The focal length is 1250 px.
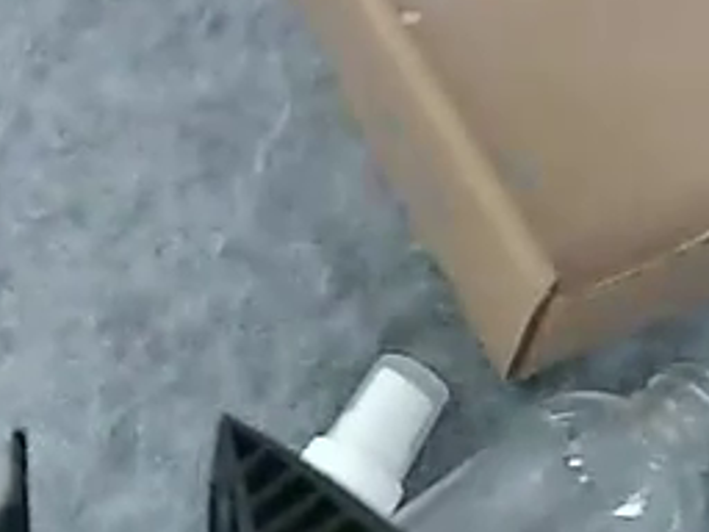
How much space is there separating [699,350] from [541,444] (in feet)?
0.16

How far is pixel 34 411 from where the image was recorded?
305 mm

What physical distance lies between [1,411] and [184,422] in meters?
0.05

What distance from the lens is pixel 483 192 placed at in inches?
11.23

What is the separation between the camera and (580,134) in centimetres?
36.4

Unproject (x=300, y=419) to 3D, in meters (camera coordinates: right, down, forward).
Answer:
(-0.013, 0.038, 0.309)

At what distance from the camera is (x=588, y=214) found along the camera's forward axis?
35.3cm

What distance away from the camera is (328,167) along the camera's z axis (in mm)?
335

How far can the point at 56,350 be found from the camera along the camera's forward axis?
0.31 meters

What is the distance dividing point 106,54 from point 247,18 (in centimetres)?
4.1

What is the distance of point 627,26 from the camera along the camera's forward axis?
37.9cm

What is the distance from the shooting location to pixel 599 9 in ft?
1.25

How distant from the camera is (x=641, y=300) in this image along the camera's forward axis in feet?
1.00

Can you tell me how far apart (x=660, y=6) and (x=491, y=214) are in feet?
0.42

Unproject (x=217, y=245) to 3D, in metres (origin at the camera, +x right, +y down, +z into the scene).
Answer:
(-0.035, -0.005, 0.323)

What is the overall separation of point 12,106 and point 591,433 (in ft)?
0.57

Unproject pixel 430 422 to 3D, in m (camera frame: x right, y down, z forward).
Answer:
(0.018, 0.038, 0.305)
